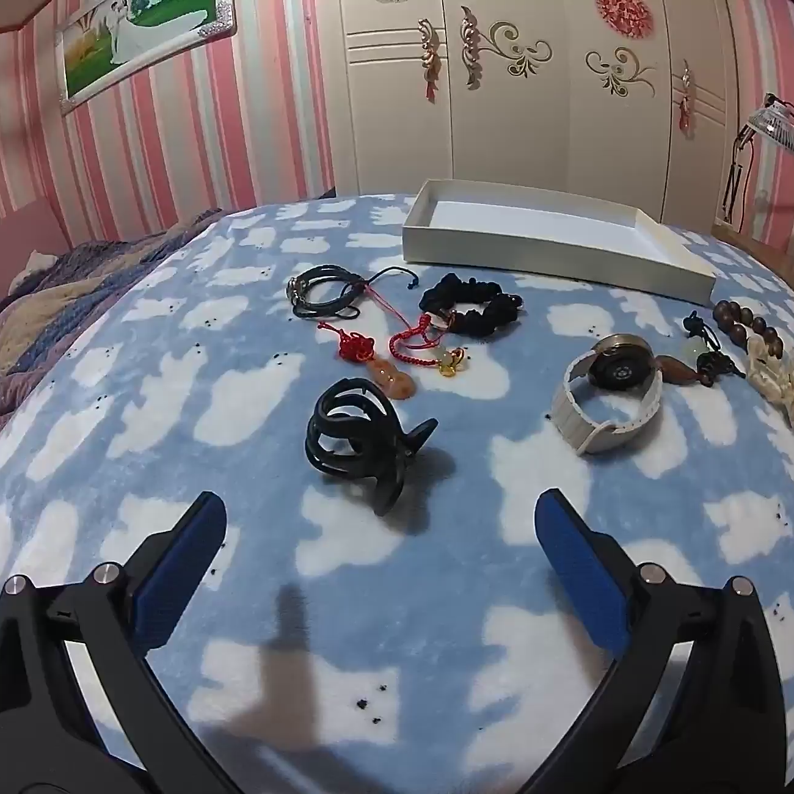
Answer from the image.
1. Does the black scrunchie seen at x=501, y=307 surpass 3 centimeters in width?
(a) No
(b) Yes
(b) Yes
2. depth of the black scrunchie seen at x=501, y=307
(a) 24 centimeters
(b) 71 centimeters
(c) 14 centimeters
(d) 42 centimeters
(a) 24 centimeters
